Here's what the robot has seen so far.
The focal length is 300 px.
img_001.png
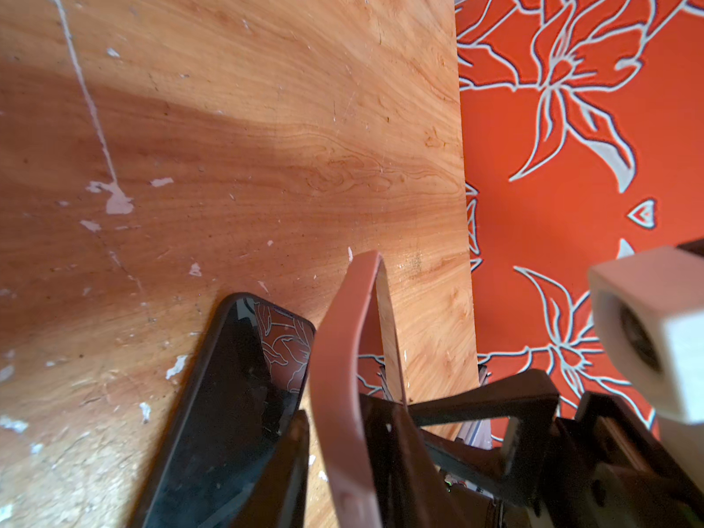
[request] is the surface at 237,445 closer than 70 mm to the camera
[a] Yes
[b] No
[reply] [b]
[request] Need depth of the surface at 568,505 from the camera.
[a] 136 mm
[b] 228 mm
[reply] [a]
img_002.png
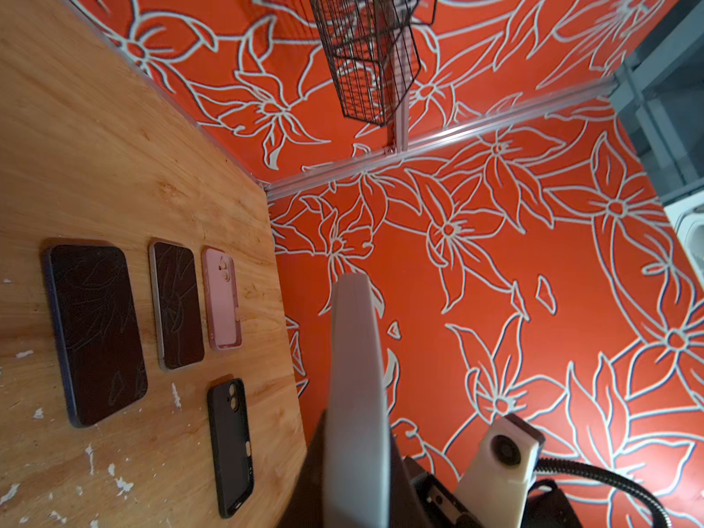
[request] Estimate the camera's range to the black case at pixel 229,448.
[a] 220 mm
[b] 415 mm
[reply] [b]
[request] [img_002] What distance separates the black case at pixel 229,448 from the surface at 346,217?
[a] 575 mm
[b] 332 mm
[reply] [a]
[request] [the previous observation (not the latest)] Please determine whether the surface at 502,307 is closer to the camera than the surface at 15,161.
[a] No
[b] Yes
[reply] [a]
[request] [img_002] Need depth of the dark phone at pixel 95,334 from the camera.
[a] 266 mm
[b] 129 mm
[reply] [a]
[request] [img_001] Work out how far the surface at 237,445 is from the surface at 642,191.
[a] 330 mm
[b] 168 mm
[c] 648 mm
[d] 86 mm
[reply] [c]
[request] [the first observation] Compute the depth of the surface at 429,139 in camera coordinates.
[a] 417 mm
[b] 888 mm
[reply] [a]
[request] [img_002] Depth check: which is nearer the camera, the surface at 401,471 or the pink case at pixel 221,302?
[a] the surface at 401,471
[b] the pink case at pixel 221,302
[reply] [a]
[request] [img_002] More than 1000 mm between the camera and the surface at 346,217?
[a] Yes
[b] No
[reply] [b]
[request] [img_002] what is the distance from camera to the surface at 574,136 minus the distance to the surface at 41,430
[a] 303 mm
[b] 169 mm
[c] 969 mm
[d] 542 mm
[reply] [d]
